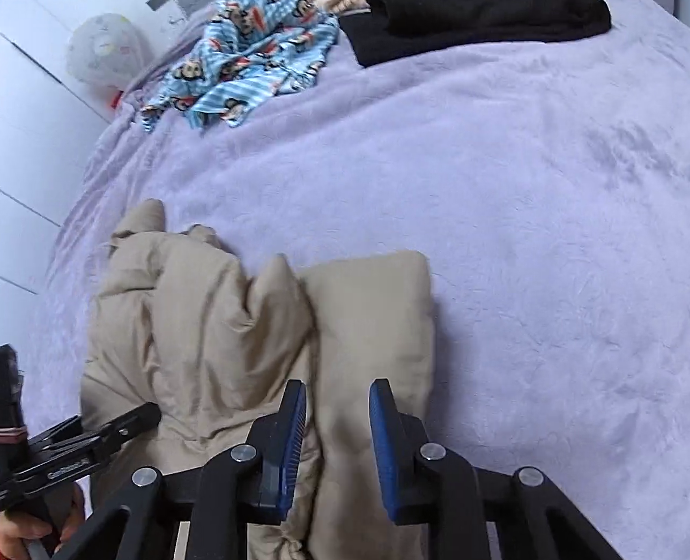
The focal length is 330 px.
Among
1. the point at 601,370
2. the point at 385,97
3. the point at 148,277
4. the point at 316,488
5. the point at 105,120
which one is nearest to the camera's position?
the point at 316,488

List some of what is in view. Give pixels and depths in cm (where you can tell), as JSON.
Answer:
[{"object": "bed", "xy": [558, 209], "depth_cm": 25.2}, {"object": "jacket", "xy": [236, 328], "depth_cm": 18.1}, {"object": "blue monkey-print garment", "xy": [248, 65], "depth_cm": 54.2}, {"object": "black garment", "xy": [473, 16]}]

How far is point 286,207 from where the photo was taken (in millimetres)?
370

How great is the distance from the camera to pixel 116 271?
0.840 feet

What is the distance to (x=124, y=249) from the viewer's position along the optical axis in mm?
267

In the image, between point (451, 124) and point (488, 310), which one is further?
point (451, 124)

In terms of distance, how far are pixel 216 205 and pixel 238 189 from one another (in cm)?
3.8

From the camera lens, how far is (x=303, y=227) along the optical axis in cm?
34.9

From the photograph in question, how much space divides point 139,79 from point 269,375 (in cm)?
121.7

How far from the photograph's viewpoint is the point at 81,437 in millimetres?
151

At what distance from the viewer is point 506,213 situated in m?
0.27

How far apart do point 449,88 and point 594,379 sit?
0.37m

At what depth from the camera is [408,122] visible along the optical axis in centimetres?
35.9

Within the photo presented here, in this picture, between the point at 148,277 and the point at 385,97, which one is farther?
the point at 385,97

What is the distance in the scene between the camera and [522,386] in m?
0.21

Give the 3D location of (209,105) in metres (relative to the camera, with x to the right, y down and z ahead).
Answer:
(-0.232, -0.311, 0.487)

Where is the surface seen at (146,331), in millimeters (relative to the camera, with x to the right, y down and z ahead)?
(-153, 37, 220)

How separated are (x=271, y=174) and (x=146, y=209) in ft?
0.55
